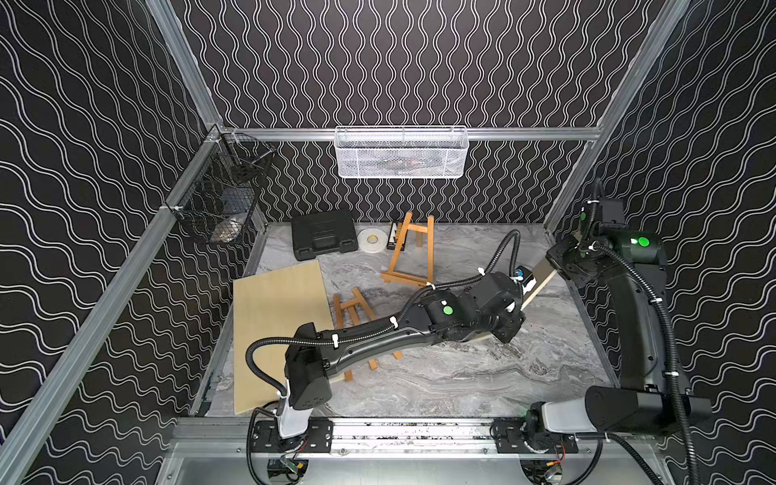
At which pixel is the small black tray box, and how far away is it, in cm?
(390, 245), 114.3 cm
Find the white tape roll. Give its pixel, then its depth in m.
(370, 240), 1.179 m
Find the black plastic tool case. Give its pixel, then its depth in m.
(313, 235), 1.120 m
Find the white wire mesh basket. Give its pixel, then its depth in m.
(416, 149), 0.611 m
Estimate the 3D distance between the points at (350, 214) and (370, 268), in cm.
25.3
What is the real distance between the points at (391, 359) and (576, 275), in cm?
53.0
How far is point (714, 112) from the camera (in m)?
0.611
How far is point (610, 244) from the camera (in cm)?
47.4
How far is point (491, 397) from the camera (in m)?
0.826
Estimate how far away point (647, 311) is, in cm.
42.7
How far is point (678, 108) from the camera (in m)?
0.701
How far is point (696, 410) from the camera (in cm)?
38.2
